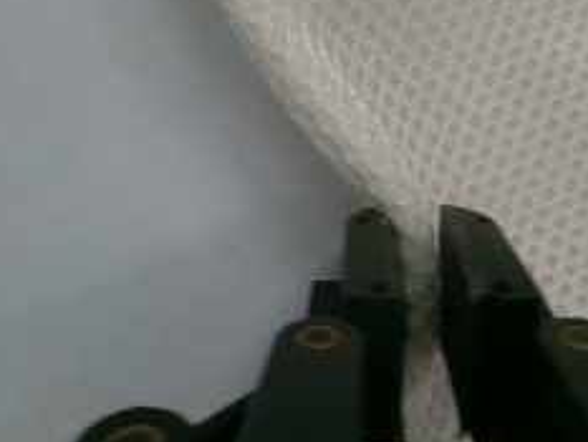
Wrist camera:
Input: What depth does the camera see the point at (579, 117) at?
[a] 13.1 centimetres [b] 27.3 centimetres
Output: a
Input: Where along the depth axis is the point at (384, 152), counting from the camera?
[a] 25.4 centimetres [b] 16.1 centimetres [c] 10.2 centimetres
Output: c
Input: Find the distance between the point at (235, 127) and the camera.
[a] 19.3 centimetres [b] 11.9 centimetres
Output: b
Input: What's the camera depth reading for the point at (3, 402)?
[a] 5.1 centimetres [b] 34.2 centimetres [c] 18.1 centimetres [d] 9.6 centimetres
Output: d
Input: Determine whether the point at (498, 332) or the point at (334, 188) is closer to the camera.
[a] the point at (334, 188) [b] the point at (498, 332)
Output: b
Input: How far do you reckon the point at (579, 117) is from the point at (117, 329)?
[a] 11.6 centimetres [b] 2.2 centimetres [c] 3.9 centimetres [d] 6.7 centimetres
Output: a
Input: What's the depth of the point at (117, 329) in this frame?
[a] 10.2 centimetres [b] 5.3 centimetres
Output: a
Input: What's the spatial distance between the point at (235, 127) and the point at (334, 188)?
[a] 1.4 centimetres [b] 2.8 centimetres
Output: b
